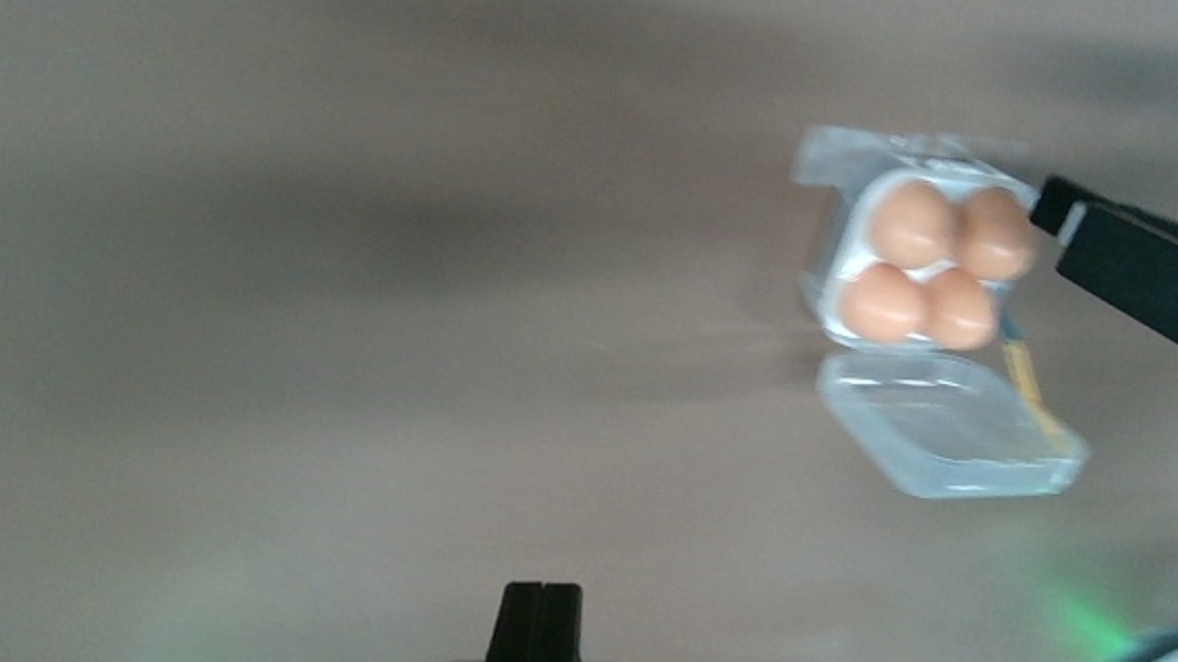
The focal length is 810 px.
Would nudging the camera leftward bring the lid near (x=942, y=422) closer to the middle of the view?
no
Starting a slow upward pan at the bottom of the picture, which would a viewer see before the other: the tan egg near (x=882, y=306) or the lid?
the lid
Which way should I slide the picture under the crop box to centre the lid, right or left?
left
